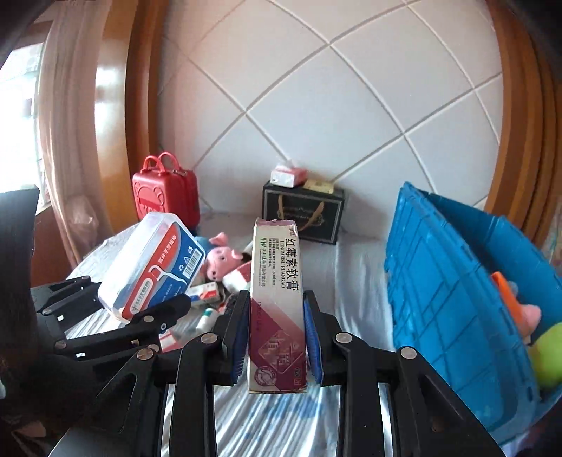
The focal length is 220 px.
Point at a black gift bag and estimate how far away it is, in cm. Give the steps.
Location: (304, 214)
Edges: (262, 206), (341, 217)
Size in pixels = sqrt((341 - 262)^2 + (217 - 206)^2) = 80 px
True size ≈ 26.8 cm
Distance from the camera = focal length * true size / size in pixels = 220 * 26.8 / 80 = 73.7 cm
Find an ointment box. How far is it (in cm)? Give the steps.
Location: (276, 306)
Edges: (250, 306), (302, 305)
Size in pixels = sqrt((302 - 250)^2 + (306 - 305)^2) = 52 px
True size ≈ 2.5 cm
Distance from the camera = focal length * true size / size in pixels = 220 * 2.5 / 52 = 10.6 cm
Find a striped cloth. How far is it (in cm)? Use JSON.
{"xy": [358, 281], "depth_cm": 58.1}
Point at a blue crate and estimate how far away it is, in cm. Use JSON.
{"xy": [456, 281], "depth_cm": 18.7}
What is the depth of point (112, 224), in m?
1.01
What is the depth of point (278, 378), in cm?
8.2
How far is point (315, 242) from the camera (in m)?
0.75
